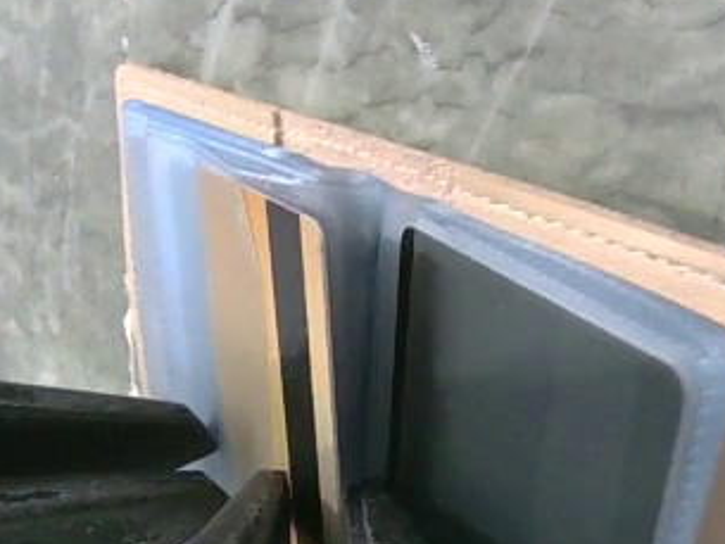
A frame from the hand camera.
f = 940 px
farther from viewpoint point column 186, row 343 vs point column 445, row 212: Point column 186, row 343
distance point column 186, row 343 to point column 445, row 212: 8 cm
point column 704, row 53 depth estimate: 10 cm
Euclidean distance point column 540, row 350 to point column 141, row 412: 9 cm
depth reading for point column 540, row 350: 11 cm
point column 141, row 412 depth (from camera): 17 cm
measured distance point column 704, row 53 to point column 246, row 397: 9 cm
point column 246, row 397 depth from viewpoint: 16 cm
